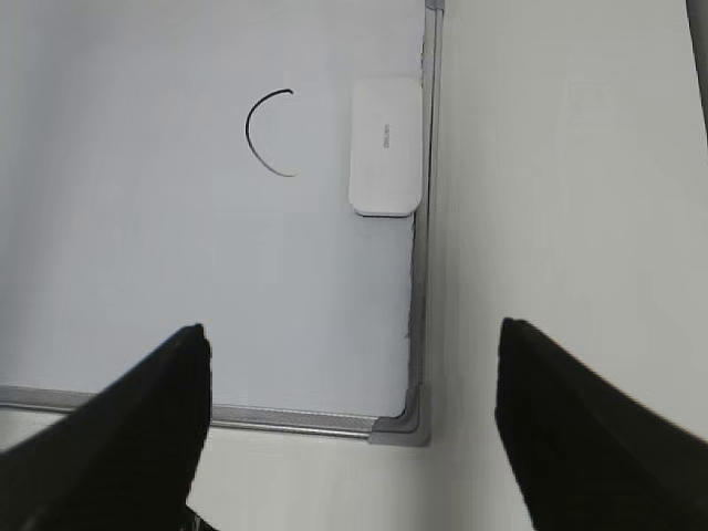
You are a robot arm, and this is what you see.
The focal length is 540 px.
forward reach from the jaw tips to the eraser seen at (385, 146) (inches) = 14.8
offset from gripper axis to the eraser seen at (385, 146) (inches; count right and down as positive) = [1.5, 1.8]
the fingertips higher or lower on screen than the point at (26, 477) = higher
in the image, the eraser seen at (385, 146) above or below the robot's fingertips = above
